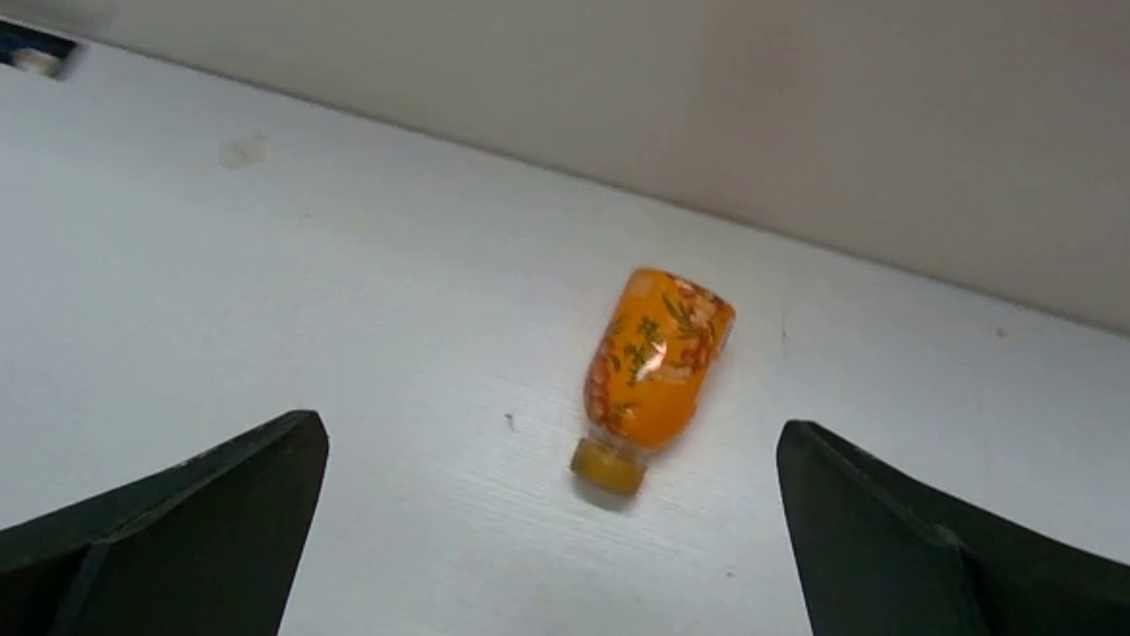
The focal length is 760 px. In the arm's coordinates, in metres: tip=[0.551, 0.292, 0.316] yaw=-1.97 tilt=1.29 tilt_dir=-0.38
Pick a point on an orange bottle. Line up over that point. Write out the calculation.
Orange bottle: pixel (669, 327)
Going straight down, the gripper lands at: (588, 590)
Offset right in the picture ≈ 0.042 m
Offset up in the picture ≈ 0.122 m
Picture right, in the arm's axes = (cos(yaw), sin(yaw)) = (cos(-1.97), sin(-1.97)) = (-0.389, -0.921)
Picture up, in the arm's axes = (-sin(yaw), cos(yaw)) = (0.921, -0.389)
Move = offset right * picture right + offset up * picture up = 0.042 * (-0.389, -0.921) + 0.122 * (0.921, -0.389) = (0.096, -0.086) m
Goal = tip + move = (0.551, 0.292) + (0.096, -0.086) = (0.647, 0.206) m
Length of the move = sqrt(0.096^2 + (-0.086)^2) = 0.129 m
Lined up before the move (within 0.02 m)? 0.129 >= 0.02, so no
